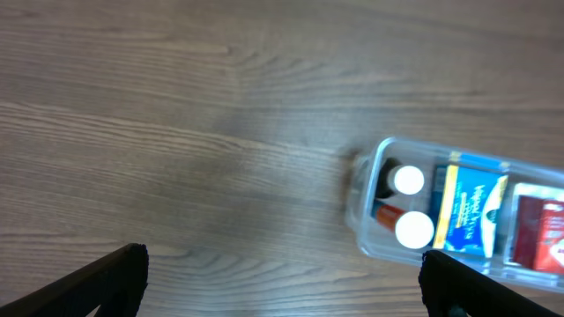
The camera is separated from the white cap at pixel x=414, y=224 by 0.263 m.
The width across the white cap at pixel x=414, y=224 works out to 0.036 m.
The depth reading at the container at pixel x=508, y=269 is 0.351 m.
